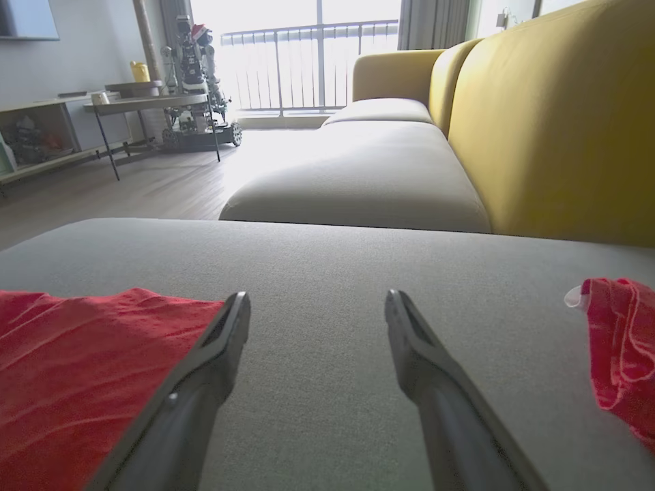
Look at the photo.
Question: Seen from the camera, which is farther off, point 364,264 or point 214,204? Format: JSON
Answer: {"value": "point 214,204"}

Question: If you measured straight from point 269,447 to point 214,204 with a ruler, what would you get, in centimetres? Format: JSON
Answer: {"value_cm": 159.3}

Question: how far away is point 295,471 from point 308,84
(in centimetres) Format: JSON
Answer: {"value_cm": 374.8}

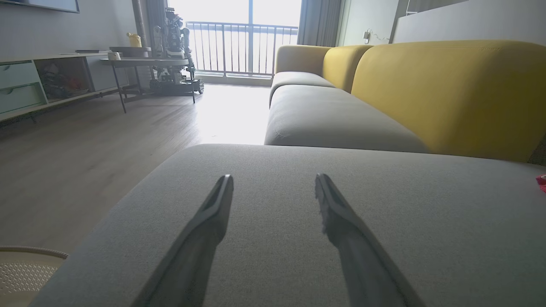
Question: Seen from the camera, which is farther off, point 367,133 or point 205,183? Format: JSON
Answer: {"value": "point 367,133"}

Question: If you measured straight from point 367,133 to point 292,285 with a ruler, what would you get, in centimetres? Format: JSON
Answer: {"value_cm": 62.6}

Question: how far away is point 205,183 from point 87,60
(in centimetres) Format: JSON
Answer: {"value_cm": 228.0}

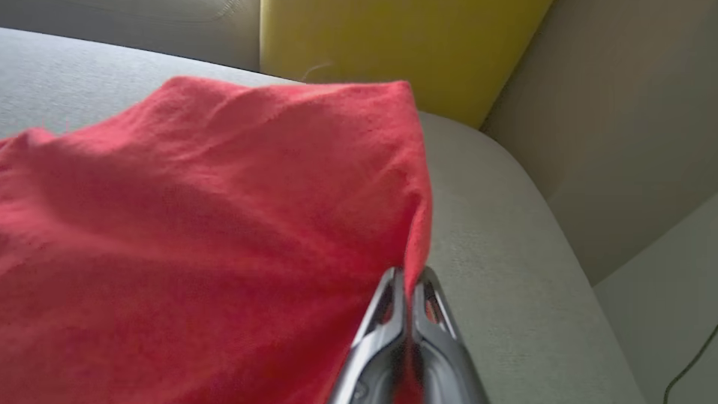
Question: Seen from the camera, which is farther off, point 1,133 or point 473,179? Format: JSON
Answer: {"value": "point 473,179"}

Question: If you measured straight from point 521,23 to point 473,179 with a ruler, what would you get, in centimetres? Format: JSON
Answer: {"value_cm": 18.8}

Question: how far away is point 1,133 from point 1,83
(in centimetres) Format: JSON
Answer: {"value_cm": 5.9}

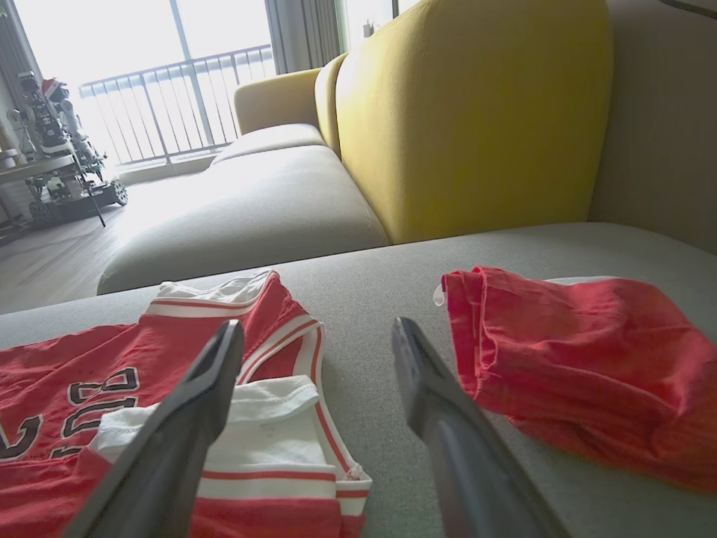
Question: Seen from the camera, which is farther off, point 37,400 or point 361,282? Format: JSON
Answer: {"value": "point 361,282"}

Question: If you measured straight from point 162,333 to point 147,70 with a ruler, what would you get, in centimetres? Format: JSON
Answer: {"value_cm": 368.3}

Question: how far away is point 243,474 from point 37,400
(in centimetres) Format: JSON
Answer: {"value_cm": 20.6}

